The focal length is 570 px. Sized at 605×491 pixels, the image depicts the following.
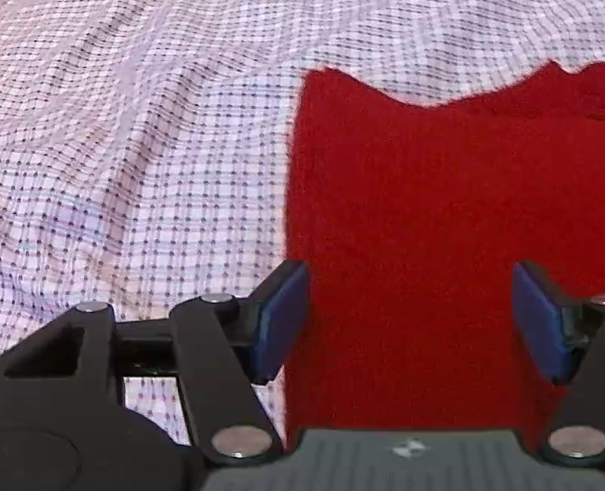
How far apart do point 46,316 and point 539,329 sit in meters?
0.203

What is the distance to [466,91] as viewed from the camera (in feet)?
0.935

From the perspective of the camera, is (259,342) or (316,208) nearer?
(259,342)

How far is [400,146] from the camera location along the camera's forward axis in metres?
0.252

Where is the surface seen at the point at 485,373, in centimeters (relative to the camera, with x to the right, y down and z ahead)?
(5.9, 4.4, 17.9)

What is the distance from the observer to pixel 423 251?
0.707ft

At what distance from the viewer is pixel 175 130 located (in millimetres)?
284

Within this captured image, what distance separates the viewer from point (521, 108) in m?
0.265

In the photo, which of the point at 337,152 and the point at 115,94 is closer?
the point at 337,152

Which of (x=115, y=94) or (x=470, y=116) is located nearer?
(x=470, y=116)

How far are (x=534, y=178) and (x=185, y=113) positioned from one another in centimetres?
17.9

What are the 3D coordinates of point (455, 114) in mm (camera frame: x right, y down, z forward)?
(74, -63, 265)

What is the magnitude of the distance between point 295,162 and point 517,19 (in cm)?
18.1

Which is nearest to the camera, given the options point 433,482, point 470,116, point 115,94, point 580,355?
point 433,482

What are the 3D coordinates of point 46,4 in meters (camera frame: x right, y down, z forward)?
(-0.217, -0.181, 0.401)

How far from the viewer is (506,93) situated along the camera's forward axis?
0.894 ft

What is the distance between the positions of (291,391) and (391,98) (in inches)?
6.26

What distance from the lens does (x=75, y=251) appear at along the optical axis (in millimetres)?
241

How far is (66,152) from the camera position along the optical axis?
26.5 centimetres

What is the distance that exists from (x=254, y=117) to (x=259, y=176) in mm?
41

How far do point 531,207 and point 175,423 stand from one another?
16.4 cm

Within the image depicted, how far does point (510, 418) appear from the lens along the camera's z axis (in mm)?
167

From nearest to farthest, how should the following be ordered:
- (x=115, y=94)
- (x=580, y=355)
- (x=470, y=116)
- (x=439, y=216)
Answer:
(x=580, y=355), (x=439, y=216), (x=470, y=116), (x=115, y=94)
